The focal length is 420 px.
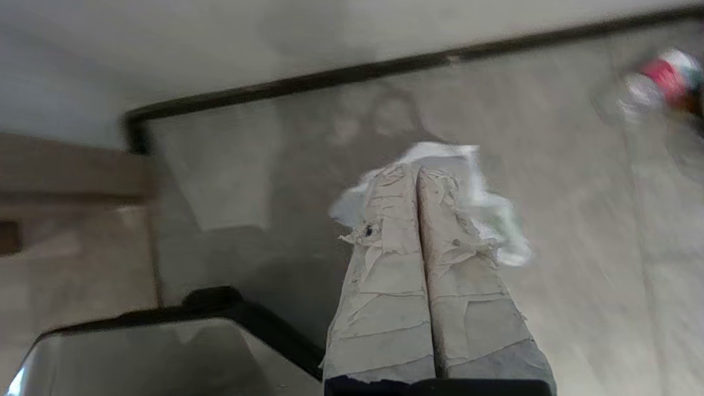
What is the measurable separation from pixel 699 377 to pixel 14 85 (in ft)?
3.48

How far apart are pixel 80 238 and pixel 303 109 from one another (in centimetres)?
47.0

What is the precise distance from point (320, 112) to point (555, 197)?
0.41 metres

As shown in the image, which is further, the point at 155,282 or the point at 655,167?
the point at 155,282

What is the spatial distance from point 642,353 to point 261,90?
0.75 m

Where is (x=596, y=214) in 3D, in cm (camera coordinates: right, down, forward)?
(39.0, 2.7, 64.5)

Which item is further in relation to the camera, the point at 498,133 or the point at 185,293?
the point at 185,293

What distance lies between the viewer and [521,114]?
668mm

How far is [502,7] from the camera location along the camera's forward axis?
533mm

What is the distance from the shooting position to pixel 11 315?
2.635 feet

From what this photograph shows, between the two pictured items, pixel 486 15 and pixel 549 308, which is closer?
pixel 486 15

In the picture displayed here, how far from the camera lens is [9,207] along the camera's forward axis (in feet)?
1.82

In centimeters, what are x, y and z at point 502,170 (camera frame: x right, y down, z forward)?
(24.5, -4.4, 67.1)

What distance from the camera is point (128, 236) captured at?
773 millimetres

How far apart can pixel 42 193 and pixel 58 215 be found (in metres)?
0.26

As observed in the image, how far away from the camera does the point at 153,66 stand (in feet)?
1.94

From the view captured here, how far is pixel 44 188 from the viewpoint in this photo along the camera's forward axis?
567 mm

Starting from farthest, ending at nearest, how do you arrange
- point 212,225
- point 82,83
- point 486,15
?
point 212,225 → point 82,83 → point 486,15

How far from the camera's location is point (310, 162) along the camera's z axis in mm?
725

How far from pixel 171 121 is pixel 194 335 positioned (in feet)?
1.41

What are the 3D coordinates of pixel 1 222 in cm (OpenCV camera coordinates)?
(-62.7, 4.4, 78.6)

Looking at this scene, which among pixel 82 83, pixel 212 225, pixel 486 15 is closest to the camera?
pixel 486 15

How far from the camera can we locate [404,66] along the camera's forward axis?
683 millimetres
